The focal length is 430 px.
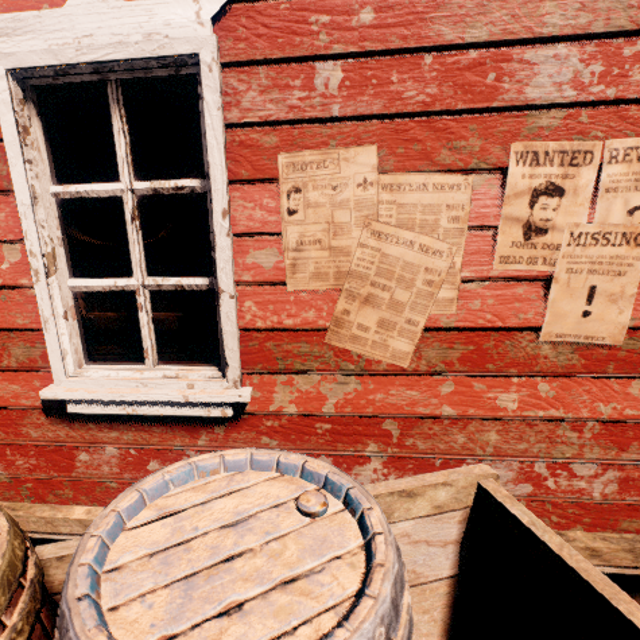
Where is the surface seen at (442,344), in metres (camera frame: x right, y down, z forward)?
(0.53, 0.11, 1.96)

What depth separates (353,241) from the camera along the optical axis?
1.83 m

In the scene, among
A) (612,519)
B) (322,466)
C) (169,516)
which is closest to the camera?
(169,516)

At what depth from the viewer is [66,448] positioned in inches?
85.7

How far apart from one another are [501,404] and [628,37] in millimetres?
1446

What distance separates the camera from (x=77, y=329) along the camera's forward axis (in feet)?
6.74

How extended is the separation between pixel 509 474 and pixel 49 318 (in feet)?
7.59

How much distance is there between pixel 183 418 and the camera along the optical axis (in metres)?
2.10

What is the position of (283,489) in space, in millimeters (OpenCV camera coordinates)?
(-88, 395, 983)

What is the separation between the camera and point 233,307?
1.90m

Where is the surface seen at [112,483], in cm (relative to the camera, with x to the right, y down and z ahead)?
(-114, 89, 222)

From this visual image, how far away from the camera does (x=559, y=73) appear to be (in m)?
1.68

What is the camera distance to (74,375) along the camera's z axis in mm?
2047

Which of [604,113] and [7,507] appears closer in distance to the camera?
[604,113]

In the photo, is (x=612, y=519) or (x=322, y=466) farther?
(x=612, y=519)

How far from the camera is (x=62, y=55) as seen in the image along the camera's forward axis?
1.65 meters

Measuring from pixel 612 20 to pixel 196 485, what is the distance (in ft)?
6.66

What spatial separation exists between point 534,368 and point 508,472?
0.54 metres

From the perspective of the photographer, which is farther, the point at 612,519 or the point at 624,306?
the point at 612,519

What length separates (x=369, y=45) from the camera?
166cm

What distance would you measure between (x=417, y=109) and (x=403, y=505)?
4.81 feet

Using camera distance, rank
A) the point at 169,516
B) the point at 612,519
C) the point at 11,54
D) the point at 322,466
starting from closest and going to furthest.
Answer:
1. the point at 169,516
2. the point at 322,466
3. the point at 11,54
4. the point at 612,519

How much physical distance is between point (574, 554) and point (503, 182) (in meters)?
1.31
